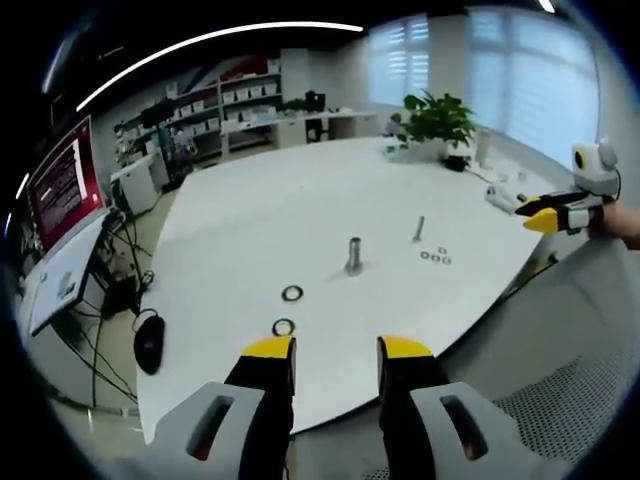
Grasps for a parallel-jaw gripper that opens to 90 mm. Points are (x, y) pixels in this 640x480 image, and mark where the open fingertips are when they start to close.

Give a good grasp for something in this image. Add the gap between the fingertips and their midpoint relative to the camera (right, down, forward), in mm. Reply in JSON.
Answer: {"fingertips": [[344, 252], [365, 256]], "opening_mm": 37, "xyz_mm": [35, 18, 361]}

